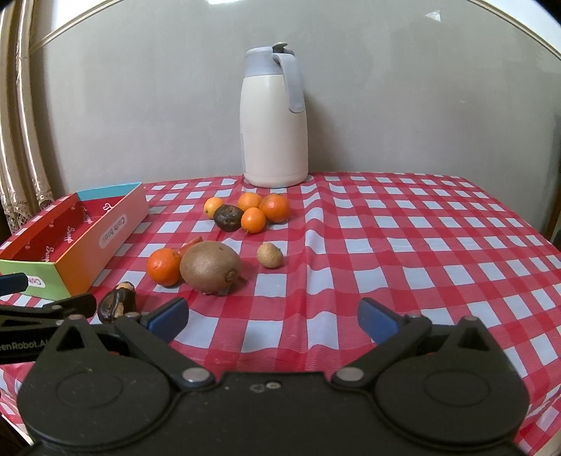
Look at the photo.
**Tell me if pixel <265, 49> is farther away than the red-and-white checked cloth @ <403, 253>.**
Yes

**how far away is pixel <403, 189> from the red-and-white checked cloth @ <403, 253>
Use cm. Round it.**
23

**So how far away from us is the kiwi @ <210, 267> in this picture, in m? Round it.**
0.22

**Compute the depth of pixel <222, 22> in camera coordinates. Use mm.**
426

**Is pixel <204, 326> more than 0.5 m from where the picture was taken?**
No

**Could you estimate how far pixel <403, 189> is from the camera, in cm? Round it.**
45

